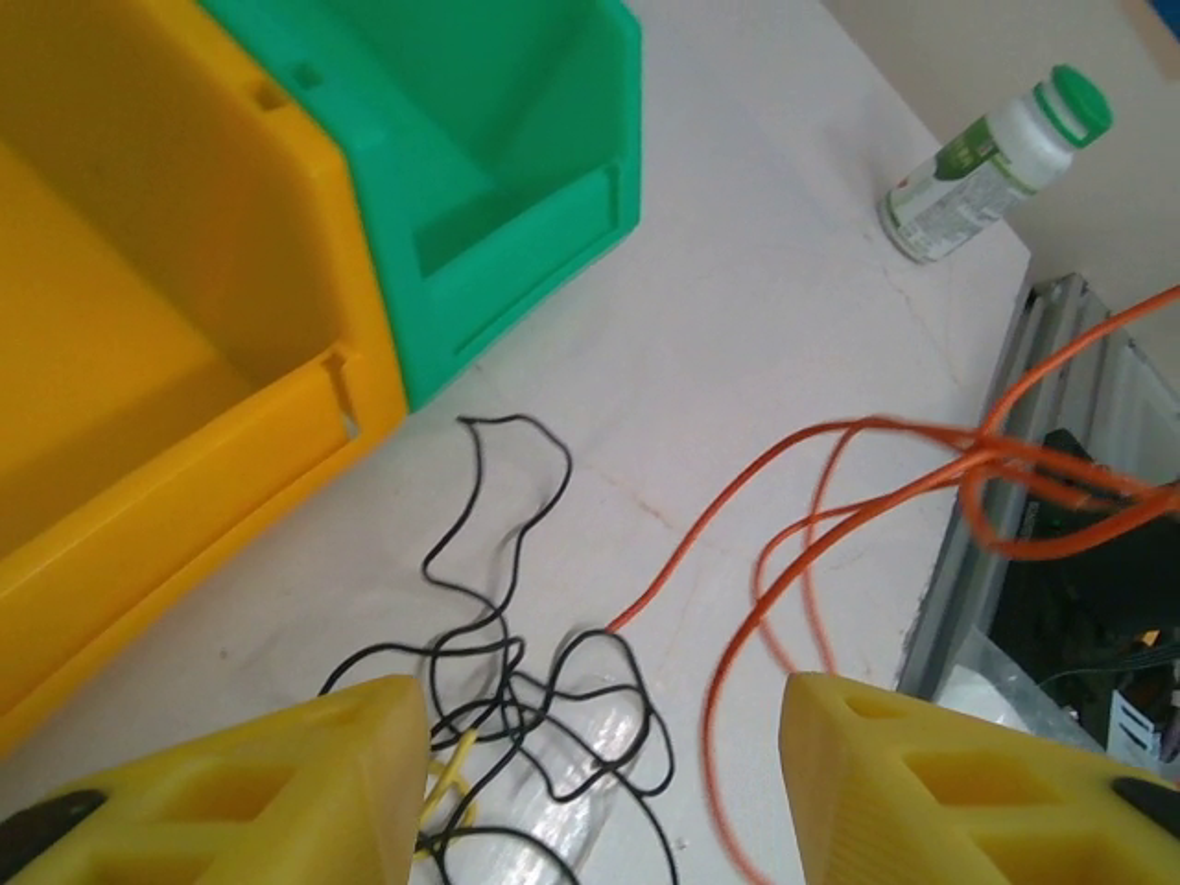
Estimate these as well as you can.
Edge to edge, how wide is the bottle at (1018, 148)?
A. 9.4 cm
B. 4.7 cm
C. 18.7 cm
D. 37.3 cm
B. 4.7 cm
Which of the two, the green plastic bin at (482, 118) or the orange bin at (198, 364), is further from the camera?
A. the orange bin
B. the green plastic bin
B. the green plastic bin
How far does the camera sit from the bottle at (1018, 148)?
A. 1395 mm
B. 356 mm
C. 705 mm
B. 356 mm
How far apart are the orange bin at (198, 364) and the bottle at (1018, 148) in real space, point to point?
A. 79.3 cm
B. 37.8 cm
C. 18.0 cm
B. 37.8 cm
